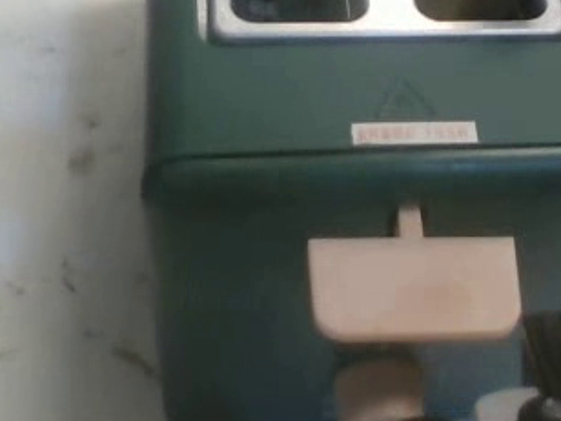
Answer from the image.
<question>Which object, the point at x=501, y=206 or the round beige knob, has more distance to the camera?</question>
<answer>Looking at the point at x=501, y=206 and the round beige knob, the one further back is the round beige knob.</answer>
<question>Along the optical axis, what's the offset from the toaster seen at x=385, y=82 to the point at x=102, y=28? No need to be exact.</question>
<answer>The depth gap between the toaster seen at x=385, y=82 and the farther point at x=102, y=28 is 22 centimetres.</answer>
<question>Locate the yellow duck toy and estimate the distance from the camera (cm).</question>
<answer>I can't find the yellow duck toy in this picture.</answer>
